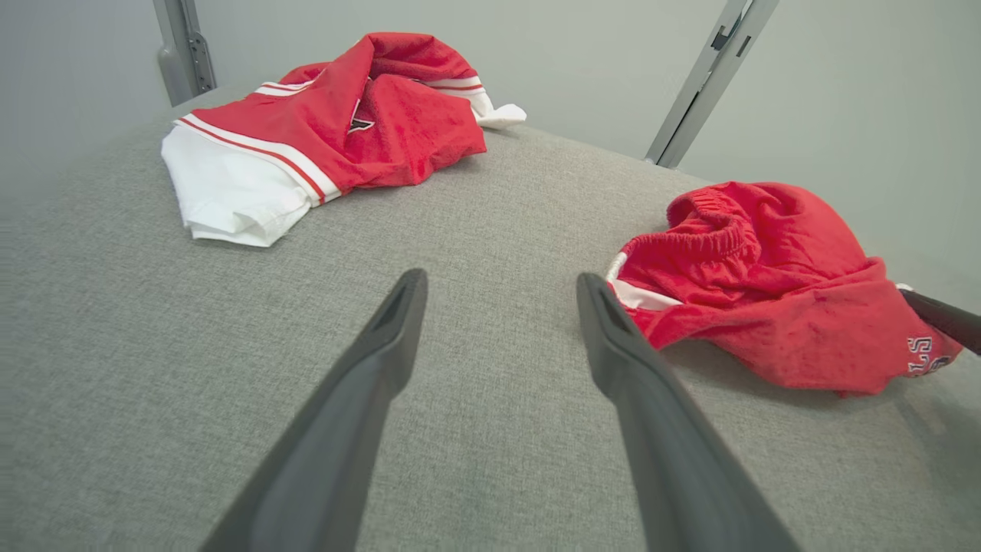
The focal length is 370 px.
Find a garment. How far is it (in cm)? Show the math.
Pixel: (757, 280)
Edge pixels: (673, 201), (850, 392)
Size in the image = √((850 − 673)² + (392 − 201)²) = 260 px
Physical size ≈ 15.5 cm
Depth = focal length × physical size / size in the image = 370 × 15.5 / 260 = 22.1 cm
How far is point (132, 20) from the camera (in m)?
0.56
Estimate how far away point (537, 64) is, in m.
0.71
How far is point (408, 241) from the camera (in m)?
0.24
